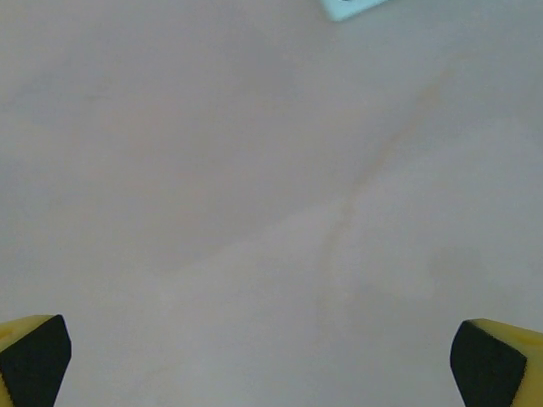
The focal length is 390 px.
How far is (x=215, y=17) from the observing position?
11.96 inches

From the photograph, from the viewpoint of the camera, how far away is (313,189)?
0.823ft

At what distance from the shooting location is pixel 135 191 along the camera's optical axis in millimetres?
310

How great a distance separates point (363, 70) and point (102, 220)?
23.2 cm

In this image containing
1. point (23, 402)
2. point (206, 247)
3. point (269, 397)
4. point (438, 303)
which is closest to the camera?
point (23, 402)

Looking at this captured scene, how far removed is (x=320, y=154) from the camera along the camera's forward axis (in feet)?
0.828

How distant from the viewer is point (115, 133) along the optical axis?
12.95 inches

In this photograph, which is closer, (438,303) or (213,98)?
(438,303)

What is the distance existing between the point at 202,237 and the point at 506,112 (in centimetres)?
20.0

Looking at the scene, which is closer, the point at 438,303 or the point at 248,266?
the point at 438,303

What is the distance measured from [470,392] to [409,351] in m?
0.135

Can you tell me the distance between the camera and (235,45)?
292 mm

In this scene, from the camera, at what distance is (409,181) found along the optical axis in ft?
0.750

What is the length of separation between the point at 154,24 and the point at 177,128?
0.339ft

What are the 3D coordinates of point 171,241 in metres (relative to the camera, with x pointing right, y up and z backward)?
(-0.074, -0.028, -0.289)

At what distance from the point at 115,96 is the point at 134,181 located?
0.084 m

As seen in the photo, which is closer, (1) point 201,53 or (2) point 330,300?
(2) point 330,300

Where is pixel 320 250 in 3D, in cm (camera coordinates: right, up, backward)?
(3.0, -2.9, -24.3)

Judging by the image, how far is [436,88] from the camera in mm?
230

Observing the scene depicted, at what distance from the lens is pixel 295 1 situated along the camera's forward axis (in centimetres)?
27.6

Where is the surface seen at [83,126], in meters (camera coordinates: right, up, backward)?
(-0.171, 0.070, -0.347)

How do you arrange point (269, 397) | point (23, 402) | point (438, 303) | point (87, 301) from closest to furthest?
point (23, 402)
point (438, 303)
point (269, 397)
point (87, 301)

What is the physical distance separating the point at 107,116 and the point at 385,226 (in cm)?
25.1
